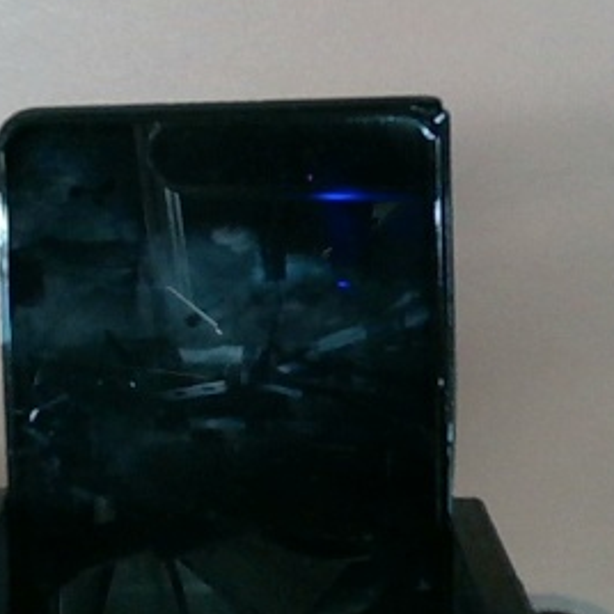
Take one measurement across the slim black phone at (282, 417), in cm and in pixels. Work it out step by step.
Real span: about 6.7 cm
Edges: (8, 424), (452, 414)
Span in the image = sqrt((452 - 8)^2 + (424 - 414)^2) = 444 px
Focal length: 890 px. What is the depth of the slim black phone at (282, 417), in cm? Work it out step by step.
Depth = focal length * real span / span in the image = 890 * 6.7 / 444 = 13.4 cm
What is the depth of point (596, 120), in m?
0.31
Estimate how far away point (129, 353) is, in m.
0.13
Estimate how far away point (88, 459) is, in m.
0.13
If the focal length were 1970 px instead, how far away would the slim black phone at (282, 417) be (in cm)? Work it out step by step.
Depth = focal length * real span / span in the image = 1970 * 6.7 / 444 = 29.7 cm
